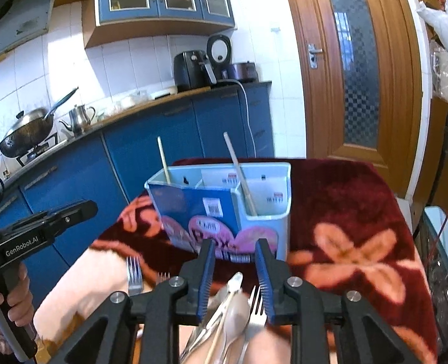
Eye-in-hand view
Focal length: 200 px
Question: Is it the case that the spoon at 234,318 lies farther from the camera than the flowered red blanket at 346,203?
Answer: no

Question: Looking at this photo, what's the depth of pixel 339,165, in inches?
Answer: 16.8 inches

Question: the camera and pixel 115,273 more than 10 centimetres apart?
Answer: yes

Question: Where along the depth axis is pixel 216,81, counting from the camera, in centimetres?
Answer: 116.3 centimetres

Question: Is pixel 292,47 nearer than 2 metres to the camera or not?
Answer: yes

